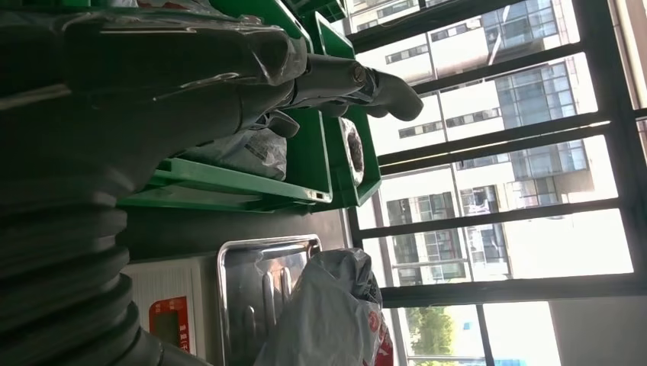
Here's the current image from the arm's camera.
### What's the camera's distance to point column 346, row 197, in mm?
Estimated at 542 millimetres.

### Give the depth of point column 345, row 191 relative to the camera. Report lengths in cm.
It's 54.1 centimetres away.

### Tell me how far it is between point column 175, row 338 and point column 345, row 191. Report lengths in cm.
They're about 35.0 centimetres apart.

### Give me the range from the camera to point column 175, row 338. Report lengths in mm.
Maybe 237 millimetres.

